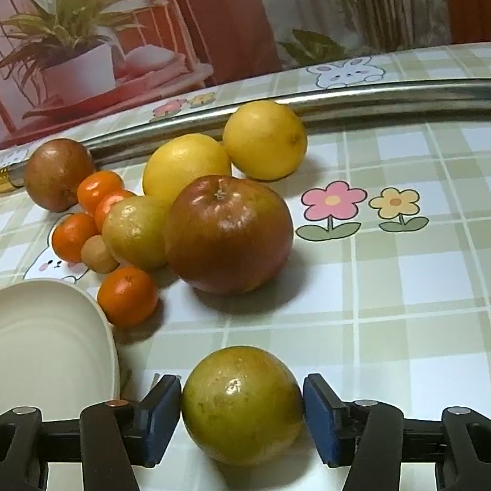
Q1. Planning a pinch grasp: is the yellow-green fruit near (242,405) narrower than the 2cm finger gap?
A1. no

